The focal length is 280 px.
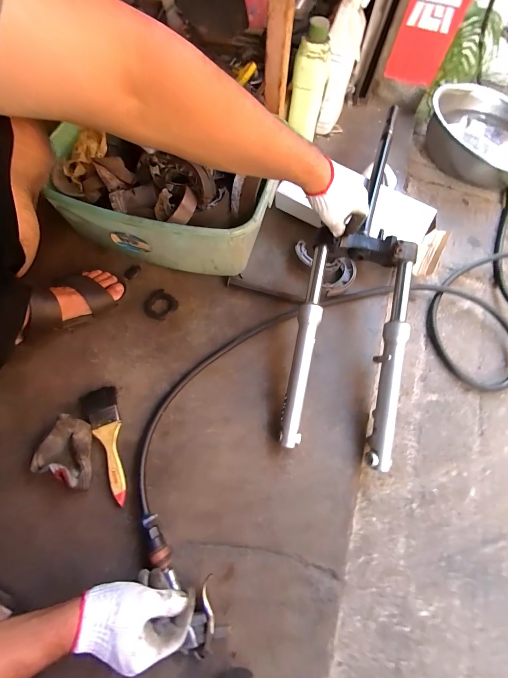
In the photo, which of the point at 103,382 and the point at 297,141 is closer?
the point at 297,141

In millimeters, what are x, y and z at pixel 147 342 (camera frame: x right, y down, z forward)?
(-209, 7, 552)

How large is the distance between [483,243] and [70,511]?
1.05 meters

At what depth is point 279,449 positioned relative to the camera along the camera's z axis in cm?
47.6

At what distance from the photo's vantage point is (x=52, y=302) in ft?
1.63

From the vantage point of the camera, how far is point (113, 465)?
45.4cm

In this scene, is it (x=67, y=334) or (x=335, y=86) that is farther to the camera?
(x=335, y=86)

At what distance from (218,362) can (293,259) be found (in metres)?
0.29

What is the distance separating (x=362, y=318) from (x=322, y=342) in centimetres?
10.6

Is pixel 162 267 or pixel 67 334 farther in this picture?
pixel 162 267

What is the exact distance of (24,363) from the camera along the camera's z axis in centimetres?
53.2

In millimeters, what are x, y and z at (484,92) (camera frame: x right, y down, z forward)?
(696, -743, 847)

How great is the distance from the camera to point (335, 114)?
0.80 metres

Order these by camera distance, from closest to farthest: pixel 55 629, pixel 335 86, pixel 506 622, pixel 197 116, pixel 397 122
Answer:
pixel 197 116
pixel 55 629
pixel 506 622
pixel 335 86
pixel 397 122

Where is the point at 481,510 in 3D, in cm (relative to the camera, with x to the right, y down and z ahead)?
(39.8, 30.0, 49.2)

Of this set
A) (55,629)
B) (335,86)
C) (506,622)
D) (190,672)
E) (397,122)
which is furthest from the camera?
(397,122)

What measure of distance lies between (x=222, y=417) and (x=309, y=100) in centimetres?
67.7

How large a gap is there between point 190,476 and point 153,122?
1.546ft

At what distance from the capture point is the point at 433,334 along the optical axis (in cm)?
60.4

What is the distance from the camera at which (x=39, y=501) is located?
446 mm

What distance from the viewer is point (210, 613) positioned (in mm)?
374

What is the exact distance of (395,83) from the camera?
836 millimetres

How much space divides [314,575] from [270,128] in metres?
0.59
